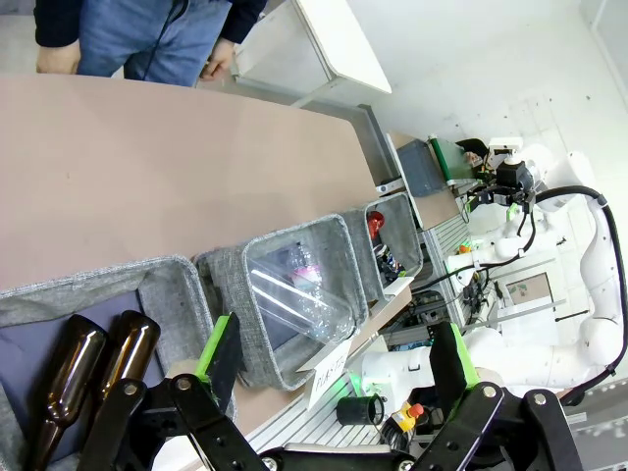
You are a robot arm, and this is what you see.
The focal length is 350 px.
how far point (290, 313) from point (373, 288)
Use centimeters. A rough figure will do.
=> I'd say 26 cm.
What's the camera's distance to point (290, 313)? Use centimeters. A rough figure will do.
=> Depth: 67 cm.
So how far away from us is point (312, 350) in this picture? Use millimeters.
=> Depth: 674 mm.
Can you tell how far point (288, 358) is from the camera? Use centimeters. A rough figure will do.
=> 62 cm.
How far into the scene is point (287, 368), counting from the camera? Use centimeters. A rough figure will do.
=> Depth: 60 cm.
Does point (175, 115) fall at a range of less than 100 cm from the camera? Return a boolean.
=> true
